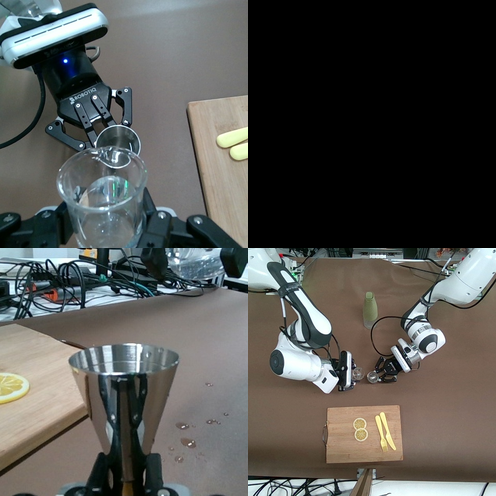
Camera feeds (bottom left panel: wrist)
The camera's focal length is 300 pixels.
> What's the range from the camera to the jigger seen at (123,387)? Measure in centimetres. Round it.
10 centimetres
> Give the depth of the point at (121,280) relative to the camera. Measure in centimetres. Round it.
96 centimetres
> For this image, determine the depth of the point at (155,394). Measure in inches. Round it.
4 inches
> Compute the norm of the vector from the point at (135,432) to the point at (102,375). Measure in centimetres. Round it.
3 centimetres
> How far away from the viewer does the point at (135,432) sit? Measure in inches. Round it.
4 inches
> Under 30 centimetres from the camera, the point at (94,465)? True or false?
true
